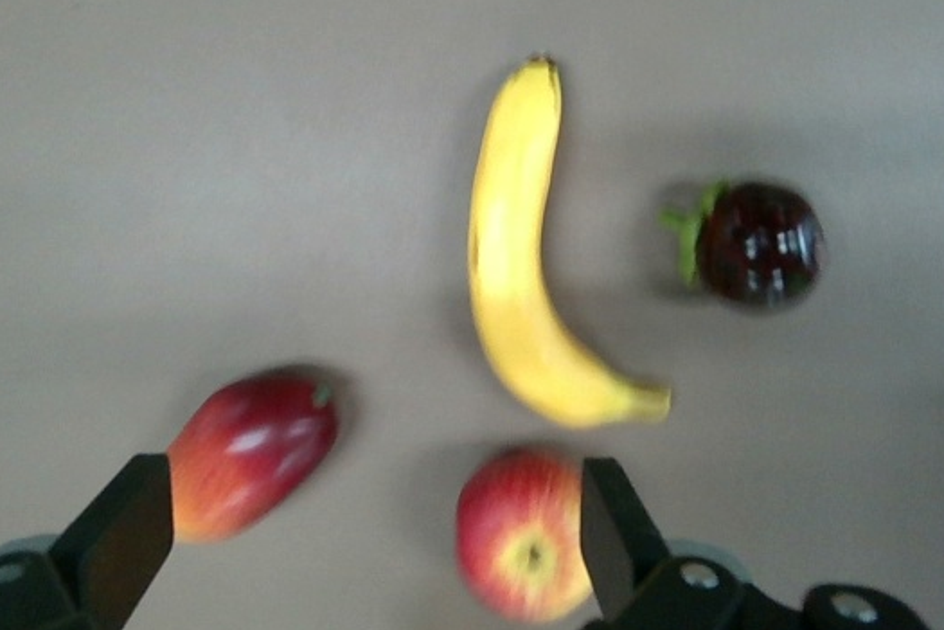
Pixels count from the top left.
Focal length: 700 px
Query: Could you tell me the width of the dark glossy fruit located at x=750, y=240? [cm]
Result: 6.3 cm.
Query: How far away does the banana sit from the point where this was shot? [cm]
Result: 33.9 cm.
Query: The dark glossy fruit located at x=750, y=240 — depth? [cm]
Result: 30.7 cm.
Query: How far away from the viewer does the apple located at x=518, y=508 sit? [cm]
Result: 32.1 cm.
